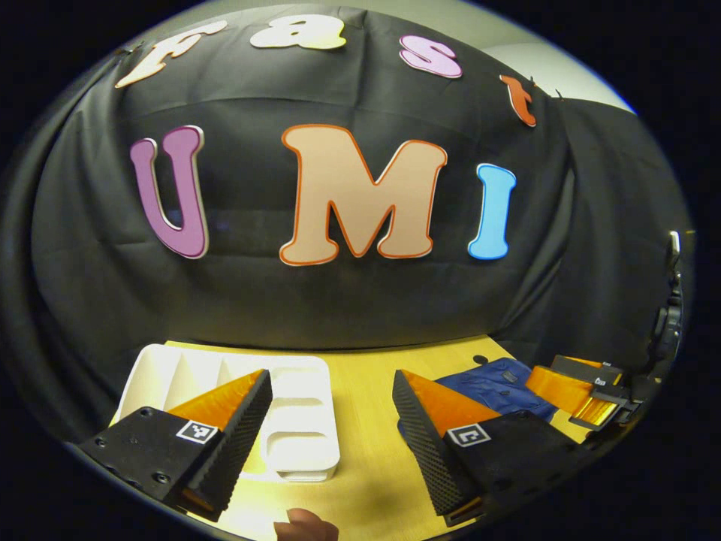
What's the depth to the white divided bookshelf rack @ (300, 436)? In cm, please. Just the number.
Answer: 27.0
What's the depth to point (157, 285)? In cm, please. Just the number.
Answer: 41.8
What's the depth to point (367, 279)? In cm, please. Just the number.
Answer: 51.8
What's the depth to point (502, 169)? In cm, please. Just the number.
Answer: 49.6
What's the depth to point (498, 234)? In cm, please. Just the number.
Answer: 57.5
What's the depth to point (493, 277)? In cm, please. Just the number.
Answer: 63.8
